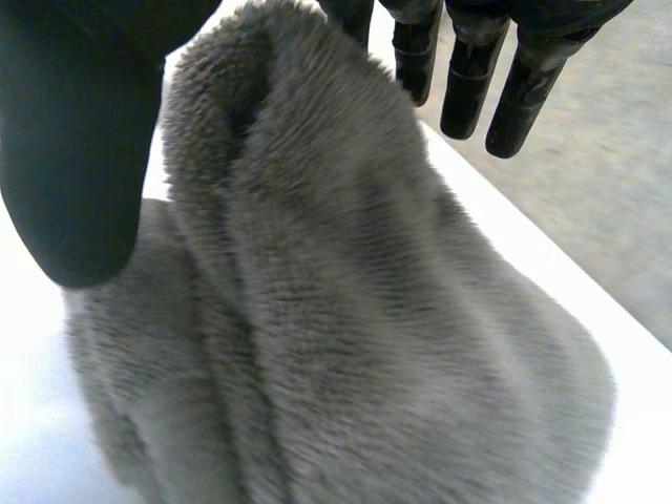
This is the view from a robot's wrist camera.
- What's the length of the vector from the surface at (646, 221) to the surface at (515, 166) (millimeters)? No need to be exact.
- 204 millimetres
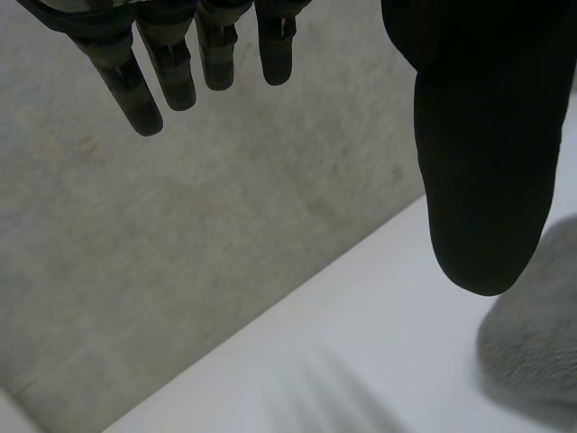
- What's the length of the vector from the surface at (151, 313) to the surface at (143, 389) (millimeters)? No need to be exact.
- 134 millimetres
